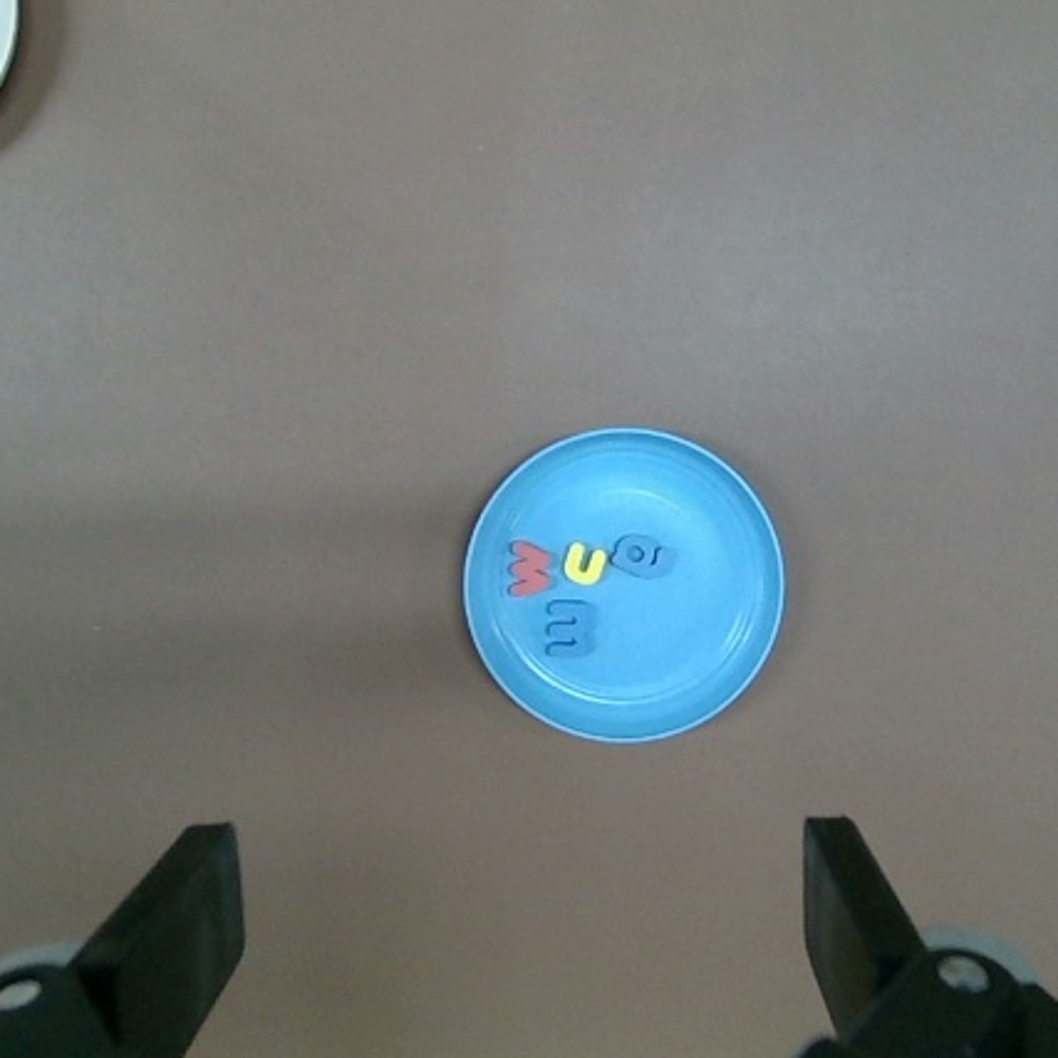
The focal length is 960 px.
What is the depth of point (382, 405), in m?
0.61
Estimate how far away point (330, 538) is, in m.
0.62
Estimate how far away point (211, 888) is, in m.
0.14
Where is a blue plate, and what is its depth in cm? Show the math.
Position in the image: (623, 556)
Edges: (464, 585), (784, 585)
Size in pixels = 784 - 464 = 320 px
Actual size ≈ 19.8 cm
Depth = focal length * actual size / size in pixels = 960 * 19.8 / 320 = 59.4 cm
